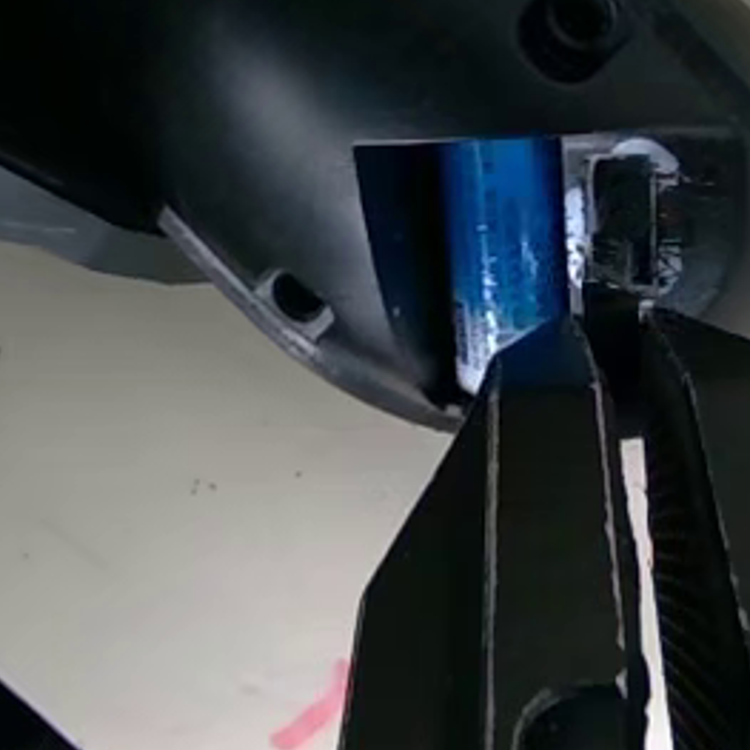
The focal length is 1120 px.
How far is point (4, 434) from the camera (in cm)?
16.2
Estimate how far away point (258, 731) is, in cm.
17.3
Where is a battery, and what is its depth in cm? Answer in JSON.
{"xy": [506, 201], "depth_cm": 11.2}
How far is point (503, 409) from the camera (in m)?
0.086
